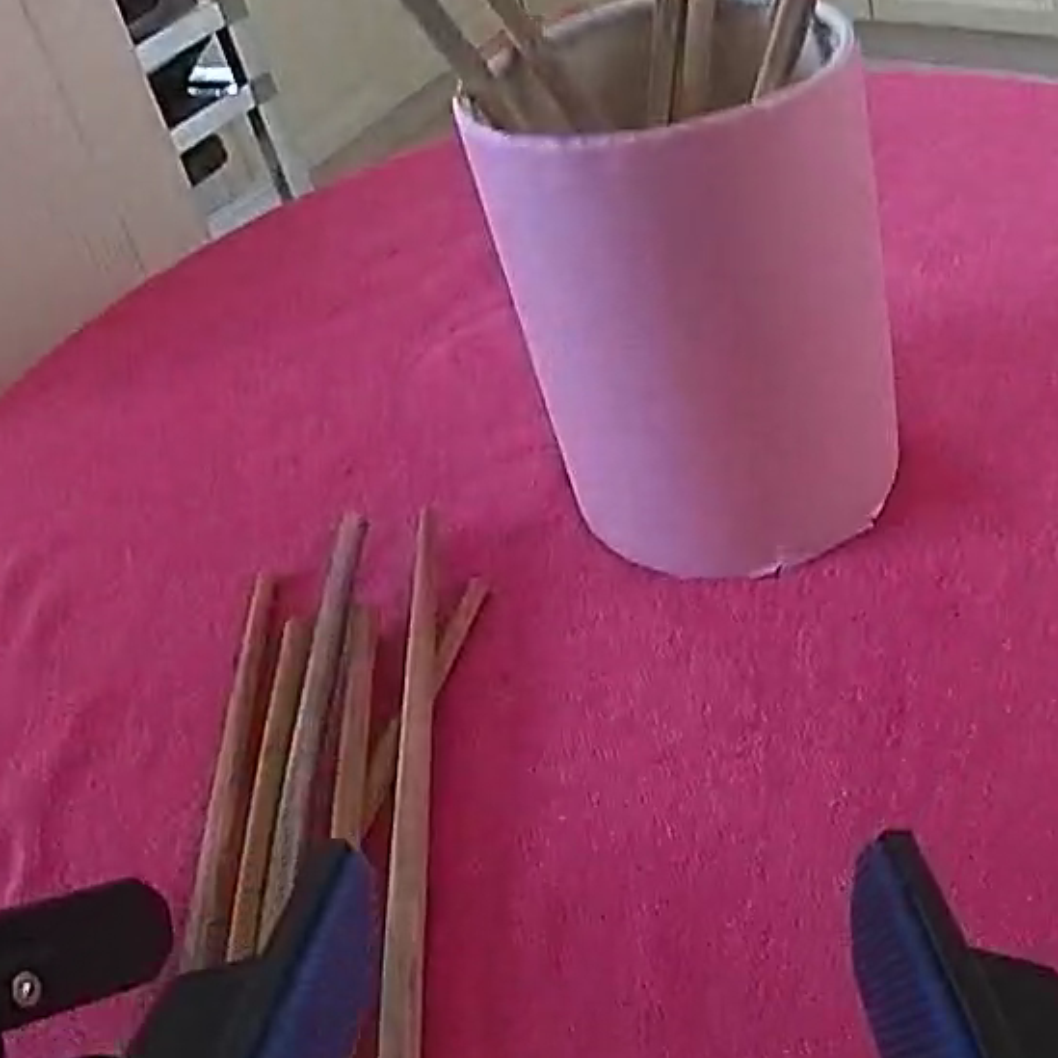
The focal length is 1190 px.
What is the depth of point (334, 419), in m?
0.340
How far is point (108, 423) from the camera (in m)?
0.369
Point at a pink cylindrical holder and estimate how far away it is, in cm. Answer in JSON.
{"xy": [698, 274], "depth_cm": 20.8}
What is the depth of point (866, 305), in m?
0.231
